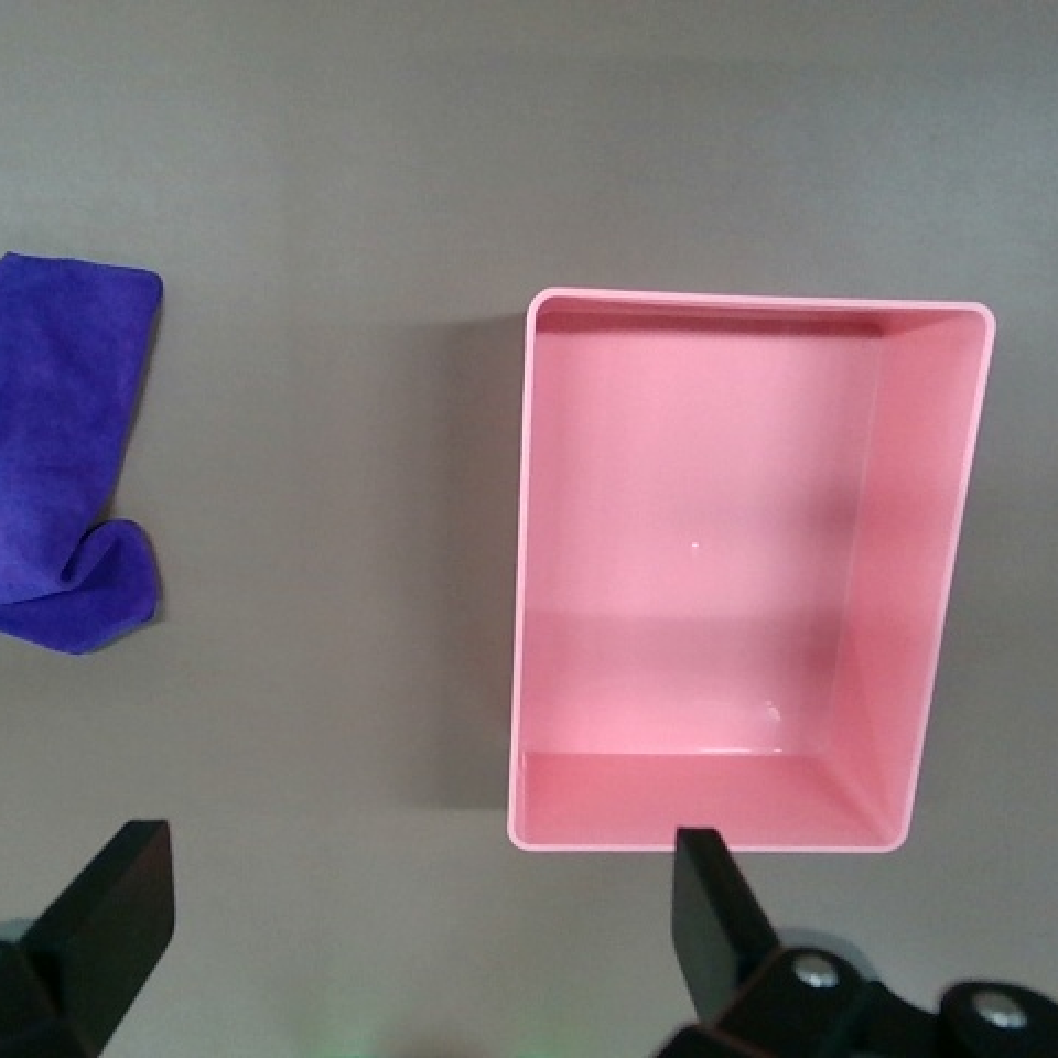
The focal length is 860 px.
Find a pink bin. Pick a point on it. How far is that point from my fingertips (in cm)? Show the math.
Where the fingertips would meet: pixel (432, 843), depth ≈ 16.4 cm
Pink bin: pixel (743, 463), depth ≈ 54.7 cm
Ahead = object depth - fingertip depth = 54.7 - 16.4 = 38.3 cm
Right of the fingertips ≈ 17.5 cm
Down from the fingertips ≈ -10.4 cm
Distance = sqrt(ahead^2 + right^2 + down^2) = sqrt(38.3^2 + 17.5^2 + (-10.4)^2) = 43.4 cm
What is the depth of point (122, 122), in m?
0.492
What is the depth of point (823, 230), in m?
0.515
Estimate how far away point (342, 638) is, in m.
0.574
